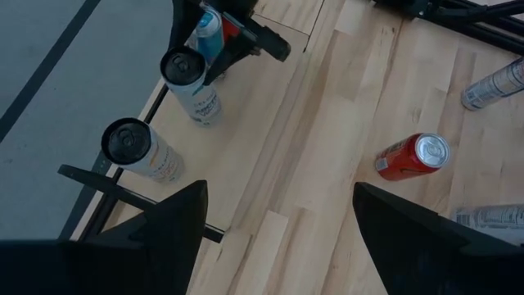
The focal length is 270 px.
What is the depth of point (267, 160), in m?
0.502
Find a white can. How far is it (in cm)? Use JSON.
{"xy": [135, 148], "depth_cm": 28.9}
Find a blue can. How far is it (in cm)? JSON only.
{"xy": [210, 35], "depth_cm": 36.5}
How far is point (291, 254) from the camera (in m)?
0.463
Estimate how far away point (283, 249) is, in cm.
46.4
